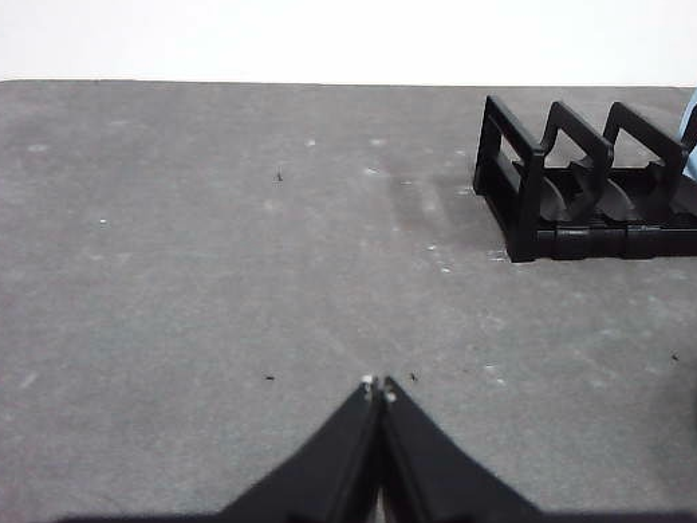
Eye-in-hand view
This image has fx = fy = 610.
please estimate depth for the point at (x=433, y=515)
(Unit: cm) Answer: Approximately 7.7 cm.
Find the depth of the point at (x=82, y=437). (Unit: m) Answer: 0.275 m.
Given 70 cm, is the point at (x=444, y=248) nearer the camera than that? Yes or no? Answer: Yes.
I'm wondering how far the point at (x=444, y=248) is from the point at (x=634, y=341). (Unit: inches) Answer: Best guess: 5.4 in.
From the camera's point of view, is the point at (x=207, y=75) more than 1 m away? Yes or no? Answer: No.
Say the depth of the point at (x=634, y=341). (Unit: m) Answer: About 0.341 m from the camera.
